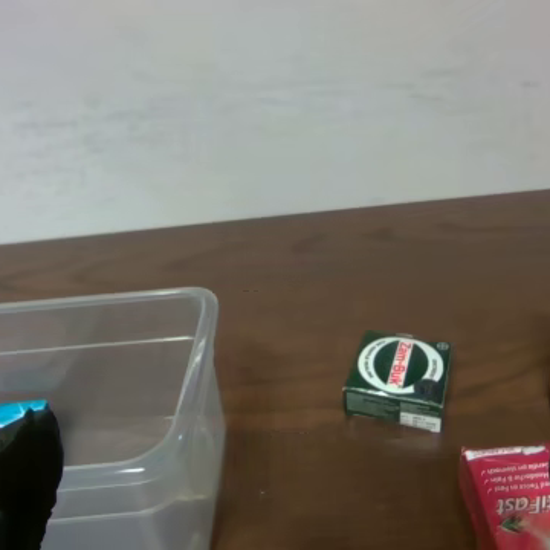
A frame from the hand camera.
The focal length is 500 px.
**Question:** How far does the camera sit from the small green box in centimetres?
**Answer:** 32.2 centimeters

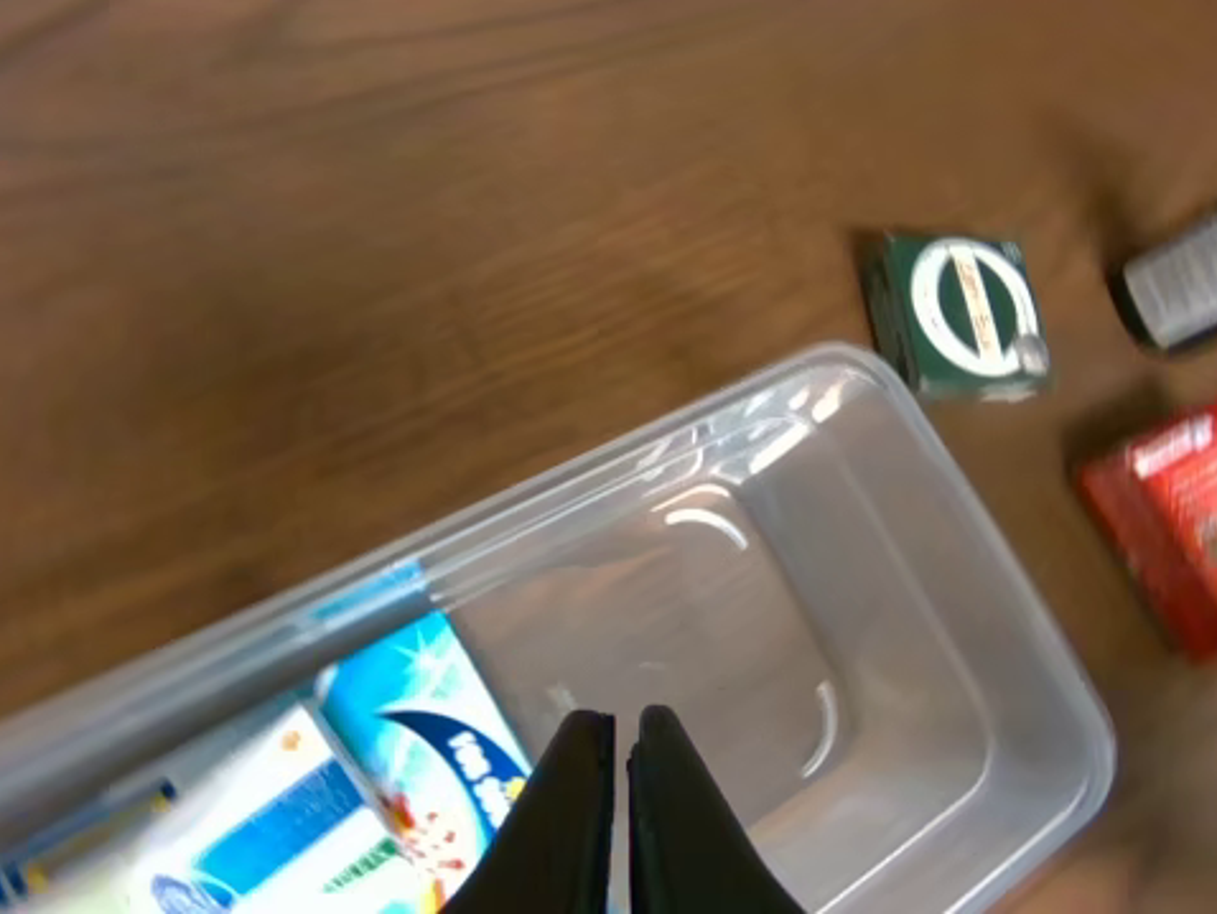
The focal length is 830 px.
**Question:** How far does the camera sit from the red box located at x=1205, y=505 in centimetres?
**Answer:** 30.4 centimeters

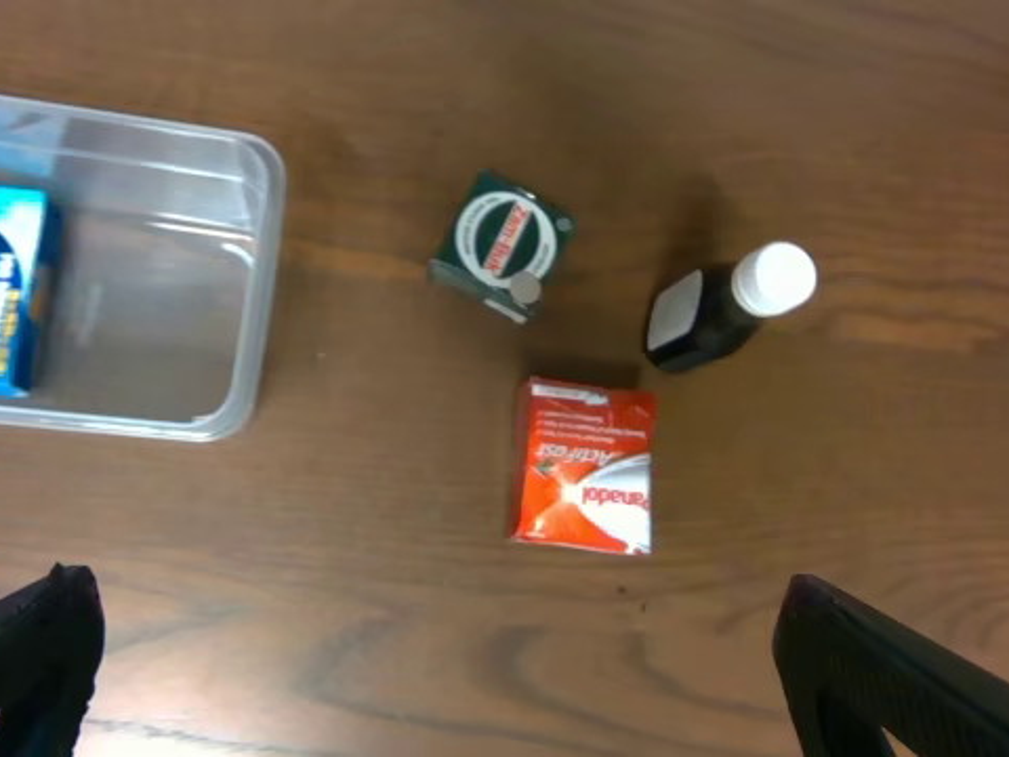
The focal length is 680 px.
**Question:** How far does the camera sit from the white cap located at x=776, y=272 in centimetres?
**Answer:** 29.8 centimeters

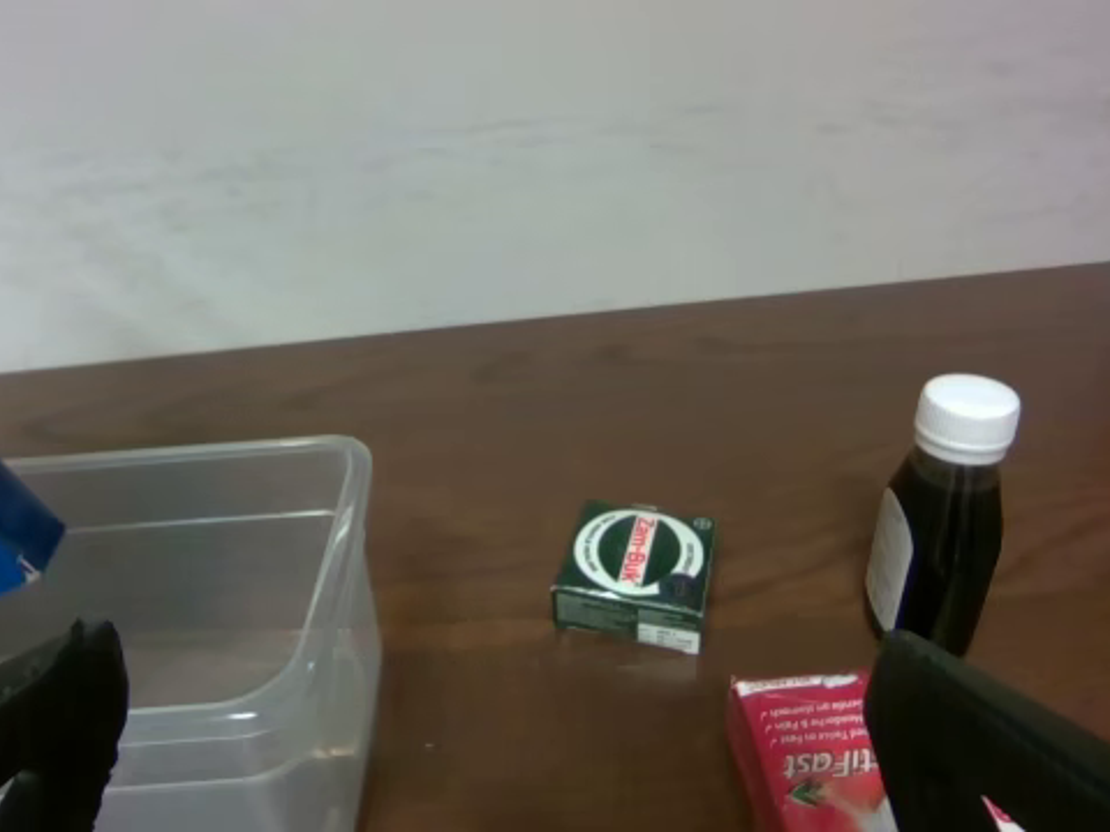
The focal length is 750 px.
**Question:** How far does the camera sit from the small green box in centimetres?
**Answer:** 32.1 centimeters

